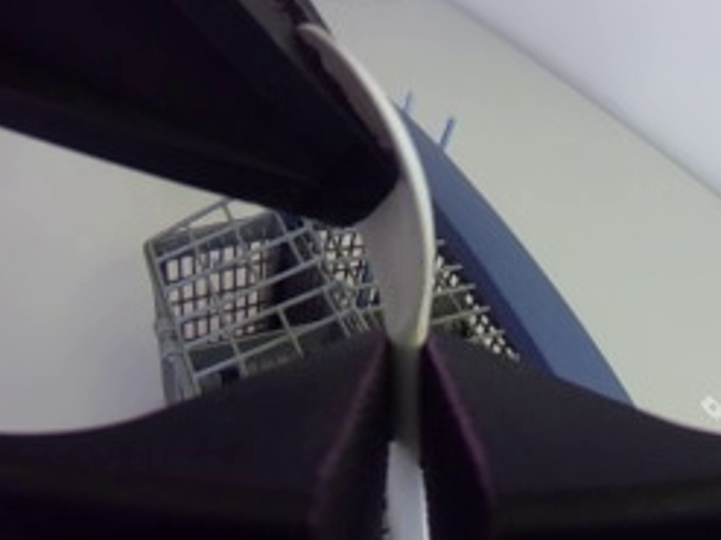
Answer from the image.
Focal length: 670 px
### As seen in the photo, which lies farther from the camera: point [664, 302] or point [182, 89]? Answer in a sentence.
It would be point [664, 302].

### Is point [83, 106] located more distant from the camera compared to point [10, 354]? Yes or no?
No

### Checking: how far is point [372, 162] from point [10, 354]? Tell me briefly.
About 14.2 in apart.

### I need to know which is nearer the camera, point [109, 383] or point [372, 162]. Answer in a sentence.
Point [372, 162] is closest.

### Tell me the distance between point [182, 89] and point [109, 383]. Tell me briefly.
Best guess: 13.1 in.

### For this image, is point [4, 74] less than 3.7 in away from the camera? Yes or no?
Yes

